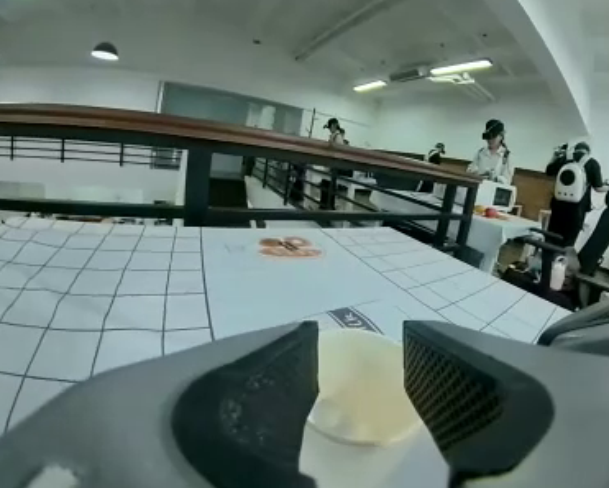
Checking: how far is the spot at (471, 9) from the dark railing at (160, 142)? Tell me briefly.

Approximately 3.482 meters.

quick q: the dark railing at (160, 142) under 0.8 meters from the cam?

yes

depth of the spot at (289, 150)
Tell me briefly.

Somewhere near 0.635 meters.

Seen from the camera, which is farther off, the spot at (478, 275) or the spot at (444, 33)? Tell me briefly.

Farther: the spot at (444, 33)

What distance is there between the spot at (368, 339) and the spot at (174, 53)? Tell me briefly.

My estimate is 4.976 meters.

